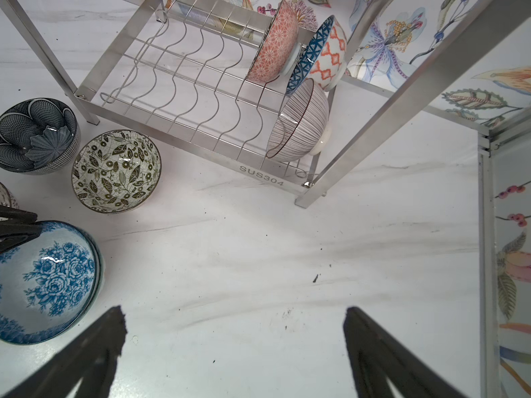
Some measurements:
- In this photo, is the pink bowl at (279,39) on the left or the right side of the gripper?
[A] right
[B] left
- [A]
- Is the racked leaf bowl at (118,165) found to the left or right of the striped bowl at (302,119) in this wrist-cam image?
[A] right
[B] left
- [B]
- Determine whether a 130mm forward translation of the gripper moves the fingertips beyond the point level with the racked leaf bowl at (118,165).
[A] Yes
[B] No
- [B]
